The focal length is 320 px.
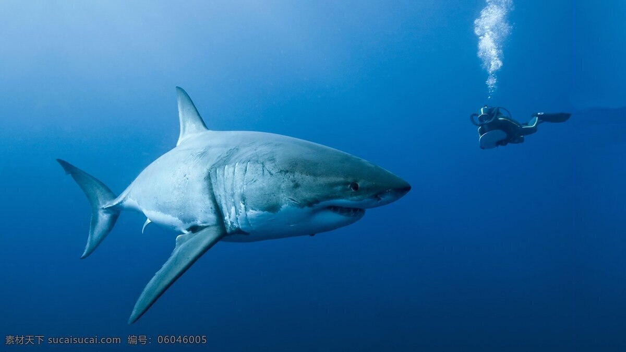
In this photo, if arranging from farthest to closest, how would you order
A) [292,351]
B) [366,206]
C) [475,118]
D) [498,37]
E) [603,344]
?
[475,118]
[498,37]
[603,344]
[292,351]
[366,206]

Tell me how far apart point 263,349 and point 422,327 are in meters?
5.74

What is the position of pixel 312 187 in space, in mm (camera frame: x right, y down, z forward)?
(-5, 77, 2098)

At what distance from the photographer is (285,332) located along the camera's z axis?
425 inches

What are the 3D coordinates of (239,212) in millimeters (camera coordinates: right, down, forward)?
(-563, 278, 2453)

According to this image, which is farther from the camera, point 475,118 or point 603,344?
point 475,118

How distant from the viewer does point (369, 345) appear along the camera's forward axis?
996 centimetres

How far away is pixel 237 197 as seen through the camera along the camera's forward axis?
2457 millimetres

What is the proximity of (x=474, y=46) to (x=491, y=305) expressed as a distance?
34940mm

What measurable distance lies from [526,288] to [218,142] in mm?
19628

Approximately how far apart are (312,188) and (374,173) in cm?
42

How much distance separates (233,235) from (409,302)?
43.0 ft

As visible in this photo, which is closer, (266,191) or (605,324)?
(266,191)

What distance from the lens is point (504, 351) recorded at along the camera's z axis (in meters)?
10.2

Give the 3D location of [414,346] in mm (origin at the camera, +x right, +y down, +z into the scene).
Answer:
(3227, 5418, 10164)

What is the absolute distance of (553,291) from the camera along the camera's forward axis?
17.2m

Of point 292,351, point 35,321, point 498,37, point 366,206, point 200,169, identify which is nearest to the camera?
point 366,206

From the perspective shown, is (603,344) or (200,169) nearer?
(200,169)

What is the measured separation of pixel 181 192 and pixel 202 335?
9.91 metres

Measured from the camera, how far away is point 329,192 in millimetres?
2061

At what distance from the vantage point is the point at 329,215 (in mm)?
2258

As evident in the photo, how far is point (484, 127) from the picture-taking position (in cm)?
1191

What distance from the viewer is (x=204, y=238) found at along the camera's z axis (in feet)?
7.94
